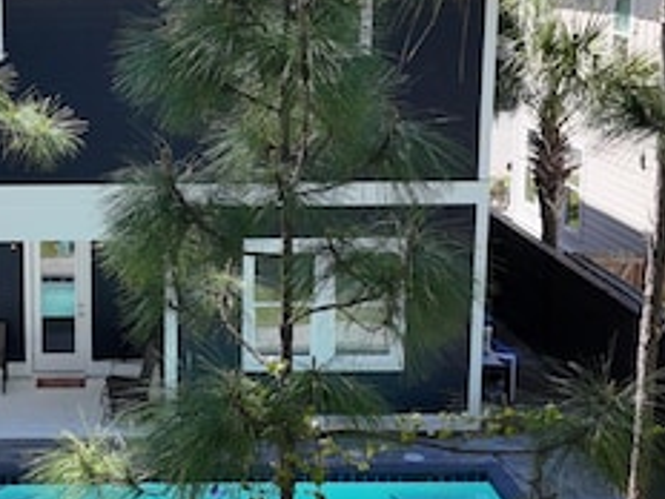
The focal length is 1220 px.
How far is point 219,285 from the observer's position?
5.65m

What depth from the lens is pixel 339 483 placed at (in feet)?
42.7

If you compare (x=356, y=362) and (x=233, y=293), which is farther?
(x=356, y=362)

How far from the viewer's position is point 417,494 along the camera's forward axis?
519 inches

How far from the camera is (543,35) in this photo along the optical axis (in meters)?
9.74

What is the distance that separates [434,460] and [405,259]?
324 inches

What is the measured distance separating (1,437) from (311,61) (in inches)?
348

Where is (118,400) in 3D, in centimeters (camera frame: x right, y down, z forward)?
(-236, 168, 1344)

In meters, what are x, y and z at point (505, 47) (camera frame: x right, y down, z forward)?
(2.41, -2.89, 18.05)

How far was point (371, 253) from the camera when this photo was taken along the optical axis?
5.75 m

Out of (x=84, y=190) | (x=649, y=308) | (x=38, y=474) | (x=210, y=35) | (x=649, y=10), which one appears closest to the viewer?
(x=210, y=35)

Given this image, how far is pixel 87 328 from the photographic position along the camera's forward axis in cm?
1514

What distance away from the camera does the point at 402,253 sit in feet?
18.8

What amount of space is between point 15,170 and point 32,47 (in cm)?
139

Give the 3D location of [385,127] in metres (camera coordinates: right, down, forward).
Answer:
(0.23, -0.56, 5.75)

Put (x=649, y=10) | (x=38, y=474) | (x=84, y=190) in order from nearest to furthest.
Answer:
(x=38, y=474) → (x=84, y=190) → (x=649, y=10)

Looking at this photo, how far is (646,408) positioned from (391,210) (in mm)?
2136

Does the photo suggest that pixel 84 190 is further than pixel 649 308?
Yes

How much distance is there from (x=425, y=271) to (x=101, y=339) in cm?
1015

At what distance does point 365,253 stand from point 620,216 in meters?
15.7

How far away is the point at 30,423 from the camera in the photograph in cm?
1337

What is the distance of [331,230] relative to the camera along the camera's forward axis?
5.71 meters
